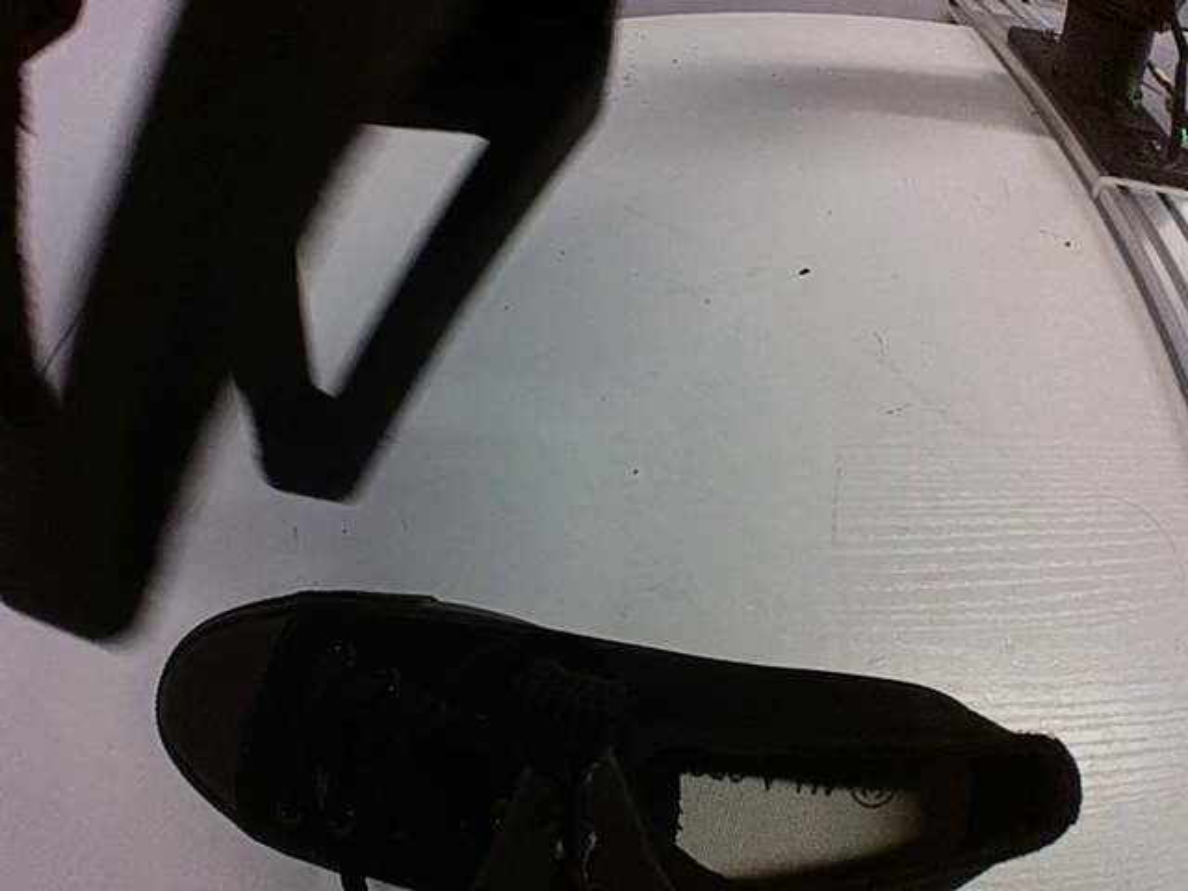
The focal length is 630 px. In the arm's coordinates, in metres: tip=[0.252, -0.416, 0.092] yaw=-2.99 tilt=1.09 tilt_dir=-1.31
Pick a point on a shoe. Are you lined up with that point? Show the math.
Shoe: at (385, 737)
Where the gripper would land if it went straight down: (642, 789)
Error right in the image ≈ -0.056 m
Error up in the image ≈ 0.009 m
Image right, in the arm's axes = (cos(yaw), sin(yaw)) = (cos(-2.99), sin(-2.99)) = (-0.989, -0.151)
Image up, in the arm's axes = (-sin(yaw), cos(yaw)) = (0.151, -0.989)
Move = error right · image right + error up · image up = -0.056 · (-0.989, -0.151) + 0.009 · (0.151, -0.989) = (0.057, 0.000) m
Target = tip + move = (0.252, -0.416) + (0.057, 0.000) = (0.309, -0.416) m
Length of the move = √(0.057² + 0.000²) = 0.057 m
Lined up (within 0.02 m)? 0.057 ≥ 0.02, so no
